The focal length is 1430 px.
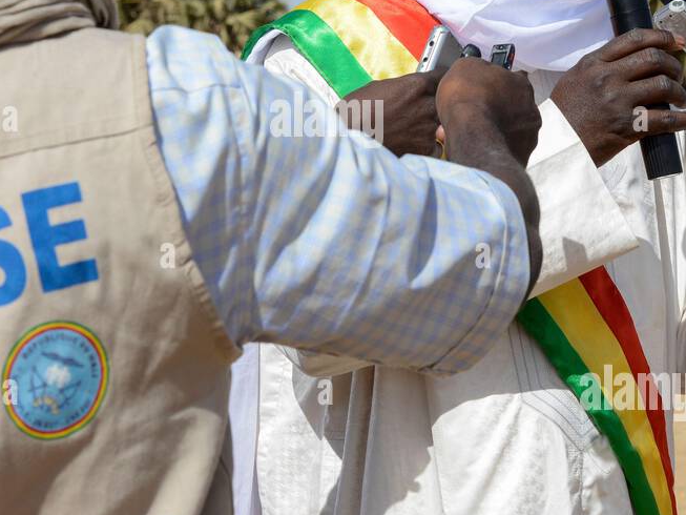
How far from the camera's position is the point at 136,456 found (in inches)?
62.0

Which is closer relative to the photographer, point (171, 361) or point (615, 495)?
point (171, 361)

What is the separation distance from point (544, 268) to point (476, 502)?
0.42 meters

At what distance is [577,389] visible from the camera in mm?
2524

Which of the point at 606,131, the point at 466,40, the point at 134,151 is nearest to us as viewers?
the point at 134,151

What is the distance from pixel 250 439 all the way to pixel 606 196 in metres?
0.89

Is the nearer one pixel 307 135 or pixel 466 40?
pixel 307 135

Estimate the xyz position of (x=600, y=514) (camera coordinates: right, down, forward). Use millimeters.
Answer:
(445, 443, 2516)

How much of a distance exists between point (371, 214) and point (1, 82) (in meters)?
0.42

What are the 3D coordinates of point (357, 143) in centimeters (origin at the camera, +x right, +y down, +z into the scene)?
(2, -13, 159)

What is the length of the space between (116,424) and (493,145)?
1.94 ft

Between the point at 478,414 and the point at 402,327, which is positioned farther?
the point at 478,414

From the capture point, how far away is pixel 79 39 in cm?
154

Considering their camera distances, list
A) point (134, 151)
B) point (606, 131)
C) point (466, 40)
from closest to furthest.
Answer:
1. point (134, 151)
2. point (606, 131)
3. point (466, 40)

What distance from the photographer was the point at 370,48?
2760 millimetres

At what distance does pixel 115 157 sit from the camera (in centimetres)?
150

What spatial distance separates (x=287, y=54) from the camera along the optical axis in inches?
110

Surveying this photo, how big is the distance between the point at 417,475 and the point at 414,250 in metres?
1.01

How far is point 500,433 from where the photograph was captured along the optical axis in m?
2.47

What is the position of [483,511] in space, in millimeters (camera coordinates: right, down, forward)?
(238, 428, 2458)

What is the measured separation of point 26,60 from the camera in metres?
1.50

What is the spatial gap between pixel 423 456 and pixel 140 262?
1.14 metres

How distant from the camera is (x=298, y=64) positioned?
2.76m
